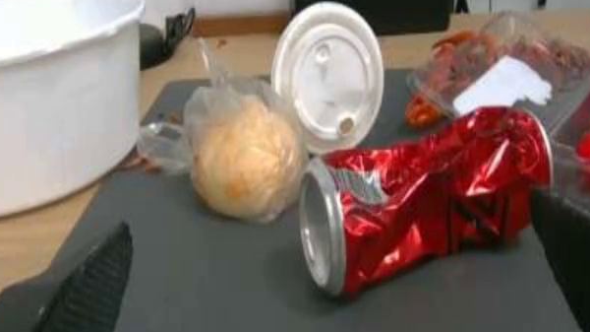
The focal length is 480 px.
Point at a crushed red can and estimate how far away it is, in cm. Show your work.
Pixel: (381, 209)
Edges: (302, 237), (551, 162)
Apparent size = sqrt((551 - 302)^2 + (237 - 162)^2) = 260 px
Real size: about 13.9 cm
Depth = focal length * real size / apparent size = 480 * 13.9 / 260 = 25.7 cm
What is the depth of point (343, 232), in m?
0.23
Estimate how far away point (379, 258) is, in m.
0.25
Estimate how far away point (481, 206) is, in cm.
26.4
